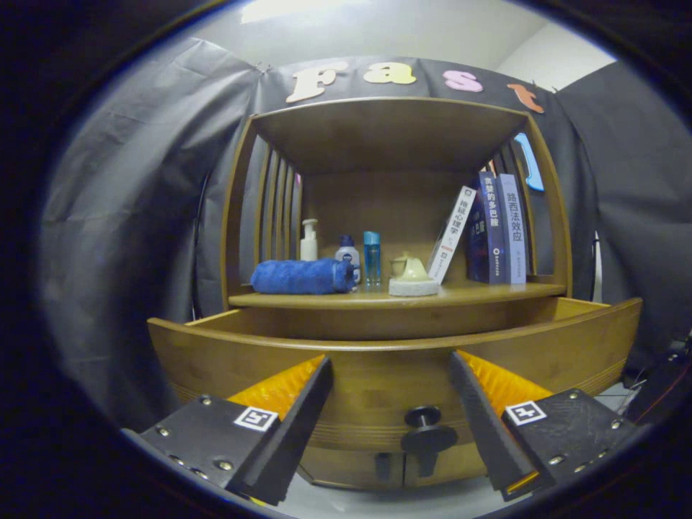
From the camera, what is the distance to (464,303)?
27.5cm

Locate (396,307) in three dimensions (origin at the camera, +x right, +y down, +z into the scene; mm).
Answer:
(63, 70, 291)

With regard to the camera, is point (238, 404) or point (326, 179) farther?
point (326, 179)

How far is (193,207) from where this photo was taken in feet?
2.229

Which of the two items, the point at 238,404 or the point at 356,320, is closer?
the point at 238,404

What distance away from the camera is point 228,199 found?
338 mm

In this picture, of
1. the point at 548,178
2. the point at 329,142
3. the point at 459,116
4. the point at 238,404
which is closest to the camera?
the point at 238,404

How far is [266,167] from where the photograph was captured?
1.463 feet

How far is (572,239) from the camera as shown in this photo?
59.8 centimetres

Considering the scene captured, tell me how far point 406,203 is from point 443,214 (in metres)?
0.113

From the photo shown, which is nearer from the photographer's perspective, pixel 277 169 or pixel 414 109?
pixel 414 109

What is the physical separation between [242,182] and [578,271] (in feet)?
3.753

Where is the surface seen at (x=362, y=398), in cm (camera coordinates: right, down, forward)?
(0.8, 12.6, 15.6)

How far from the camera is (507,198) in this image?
0.370 meters

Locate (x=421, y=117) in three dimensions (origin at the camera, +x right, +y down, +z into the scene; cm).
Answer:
(12.9, -32.3, 36.3)

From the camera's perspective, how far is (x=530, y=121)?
0.267 meters

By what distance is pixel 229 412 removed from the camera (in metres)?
0.068

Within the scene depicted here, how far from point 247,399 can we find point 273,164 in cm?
54.2

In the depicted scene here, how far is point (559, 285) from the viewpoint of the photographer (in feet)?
0.850

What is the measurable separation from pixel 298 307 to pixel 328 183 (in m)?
0.499

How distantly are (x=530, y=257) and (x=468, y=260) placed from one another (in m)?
0.209

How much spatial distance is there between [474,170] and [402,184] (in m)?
0.232

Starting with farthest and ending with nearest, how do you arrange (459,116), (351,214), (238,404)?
(351,214), (459,116), (238,404)
